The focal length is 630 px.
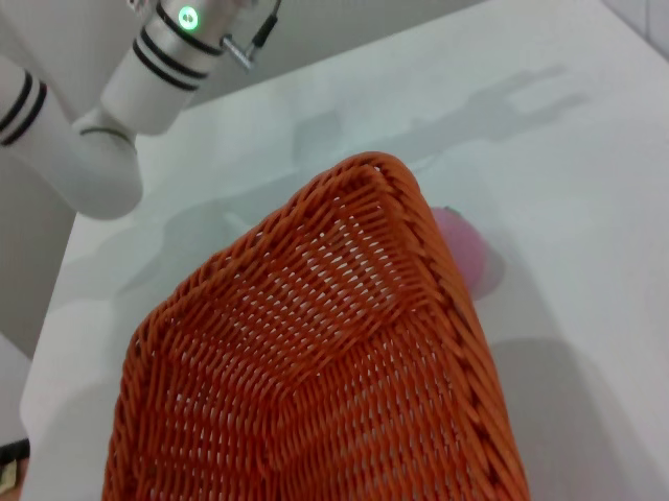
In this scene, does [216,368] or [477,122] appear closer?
[216,368]

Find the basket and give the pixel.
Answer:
(314,344)

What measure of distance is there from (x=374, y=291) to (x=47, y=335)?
35.3 cm

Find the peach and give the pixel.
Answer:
(467,246)

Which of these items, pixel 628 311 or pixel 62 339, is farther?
pixel 62 339

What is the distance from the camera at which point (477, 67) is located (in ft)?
2.239

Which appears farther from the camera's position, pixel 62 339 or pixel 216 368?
pixel 62 339

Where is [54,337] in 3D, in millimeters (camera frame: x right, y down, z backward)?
(-276, 83, -615)

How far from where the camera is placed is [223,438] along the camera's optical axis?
43.3 cm

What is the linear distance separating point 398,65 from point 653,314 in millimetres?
445

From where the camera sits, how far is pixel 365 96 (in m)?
0.724

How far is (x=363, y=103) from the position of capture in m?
0.715

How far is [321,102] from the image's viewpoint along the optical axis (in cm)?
74.8

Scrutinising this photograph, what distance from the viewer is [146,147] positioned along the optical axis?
818mm

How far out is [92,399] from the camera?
21.20 inches

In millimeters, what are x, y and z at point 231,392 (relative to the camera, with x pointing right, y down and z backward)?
(-79, 102, -456)

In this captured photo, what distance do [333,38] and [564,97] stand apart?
0.362 metres

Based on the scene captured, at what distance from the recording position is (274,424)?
1.522ft

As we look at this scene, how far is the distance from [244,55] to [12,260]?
2.439ft
